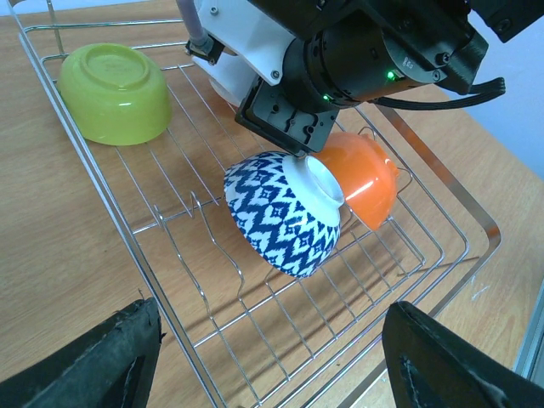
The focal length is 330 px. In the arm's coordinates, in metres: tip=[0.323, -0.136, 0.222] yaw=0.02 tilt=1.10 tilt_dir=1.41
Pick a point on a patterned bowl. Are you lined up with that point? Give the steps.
Patterned bowl: pixel (284, 197)
Going straight down, the gripper lands at: (182, 390)
Offset right in the image ≈ 0.039 m
Offset up in the image ≈ 0.113 m
Image right, in the arm's axes = (cos(yaw), sin(yaw)) = (cos(0.02), sin(0.02)) = (1.000, 0.020)
Image up, in the arm's axes = (-sin(yaw), cos(yaw)) = (-0.020, 1.000)
Move = offset right · image right + offset up · image up = 0.039 · (1.000, 0.020) + 0.113 · (-0.020, 1.000) = (0.037, 0.114) m
New position = tip + move = (0.323, -0.136) + (0.037, 0.114) = (0.360, -0.022) m
Distance to move = √(0.037² + 0.114²) = 0.120 m
Lined up (within 0.02 m)? 0.120 ≥ 0.02, so no
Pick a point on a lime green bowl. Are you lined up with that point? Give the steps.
Lime green bowl: pixel (112, 88)
Going straight down, the gripper lands at: (182, 390)
Offset right in the image ≈ -0.110 m
Offset up in the image ≈ 0.228 m
Image right, in the arm's axes = (cos(yaw), sin(yaw)) = (cos(0.02), sin(0.02)) = (1.000, 0.020)
Image up, in the arm's axes = (-sin(yaw), cos(yaw)) = (-0.020, 1.000)
Move = offset right · image right + offset up · image up = -0.110 · (1.000, 0.020) + 0.228 · (-0.020, 1.000) = (-0.115, 0.226) m
New position = tip + move = (0.323, -0.136) + (-0.115, 0.226) = (0.208, 0.090) m
Distance to move = √((-0.115)² + 0.226²) = 0.254 m
Lined up (within 0.02 m)? 0.254 ≥ 0.02, so no
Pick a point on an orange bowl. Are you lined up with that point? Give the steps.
Orange bowl: pixel (363, 169)
Going straight down, the gripper lands at: (182, 390)
Offset right in the image ≈ 0.124 m
Offset up in the image ≈ 0.176 m
Image right, in the arm's axes = (cos(yaw), sin(yaw)) = (cos(0.02), sin(0.02)) = (1.000, 0.020)
Image up, in the arm's axes = (-sin(yaw), cos(yaw)) = (-0.020, 1.000)
Move = offset right · image right + offset up · image up = 0.124 · (1.000, 0.020) + 0.176 · (-0.020, 1.000) = (0.120, 0.178) m
New position = tip + move = (0.323, -0.136) + (0.120, 0.178) = (0.443, 0.042) m
Distance to move = √(0.120² + 0.178²) = 0.215 m
Lined up (within 0.02 m)? 0.215 ≥ 0.02, so no
